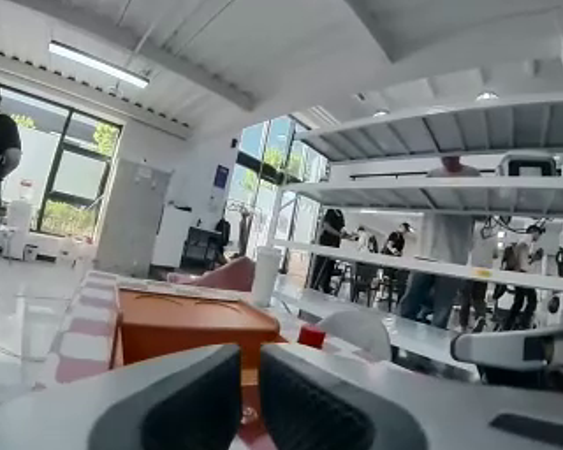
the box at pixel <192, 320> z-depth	35 centimeters.
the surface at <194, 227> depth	486 centimeters.
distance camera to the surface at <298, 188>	199 centimeters.
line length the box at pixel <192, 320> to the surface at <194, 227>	476 centimeters.
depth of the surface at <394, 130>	168 centimeters.
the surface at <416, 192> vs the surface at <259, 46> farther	The surface at <259, 46>.
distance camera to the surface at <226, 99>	313 centimeters.
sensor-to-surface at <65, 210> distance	347 centimeters.
